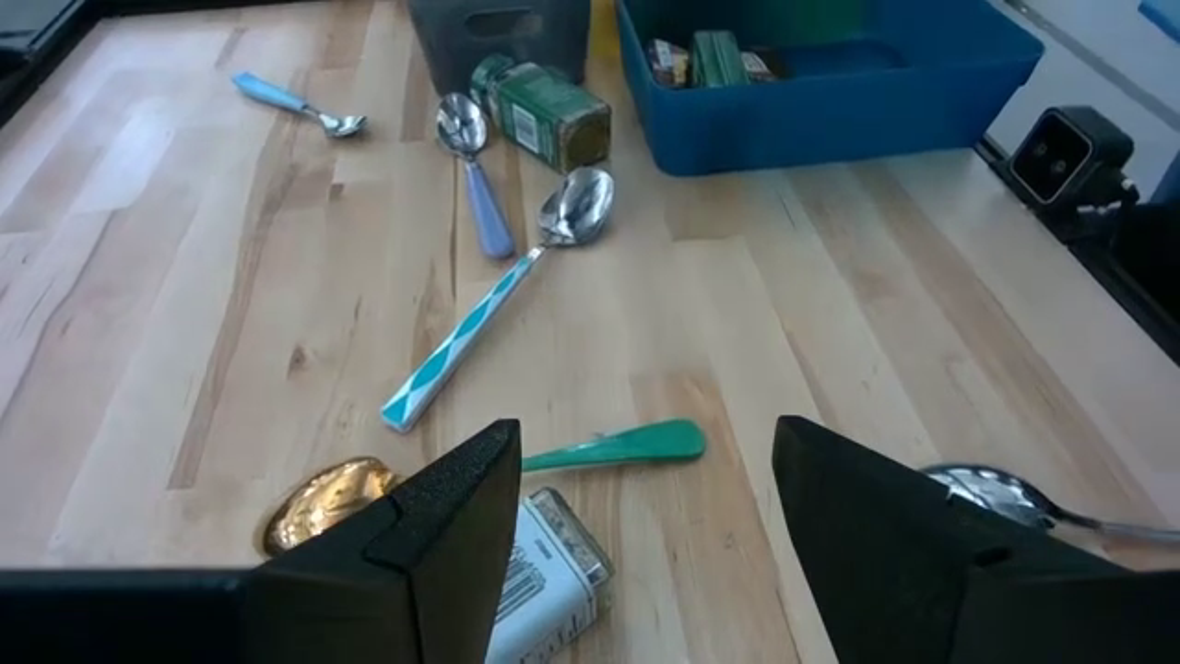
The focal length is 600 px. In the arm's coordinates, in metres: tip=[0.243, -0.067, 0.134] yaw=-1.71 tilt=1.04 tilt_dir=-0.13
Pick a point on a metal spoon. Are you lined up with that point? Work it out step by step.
Metal spoon: at (576, 211)
Going straight down, the gripper lands at: (632, 641)
Offset right in the picture ≈ -0.026 m
Offset up in the picture ≈ 0.235 m
Picture right, in the arm's axes = (cos(yaw), sin(yaw)) = (cos(-1.71), sin(-1.71)) = (-0.139, -0.990)
Picture up, in the arm's axes = (-sin(yaw), cos(yaw)) = (0.990, -0.139)
Move = offset right × picture right + offset up × picture up = -0.026 × (-0.139, -0.990) + 0.235 × (0.990, -0.139) = (0.236, -0.007) m
Goal = tip + move = (0.243, -0.067) + (0.236, -0.007) = (0.479, -0.074) m
Length of the move = √(0.236² + (-0.007)²) = 0.236 m
Lined up (within 0.02 m)? 0.236 ≥ 0.02, so no
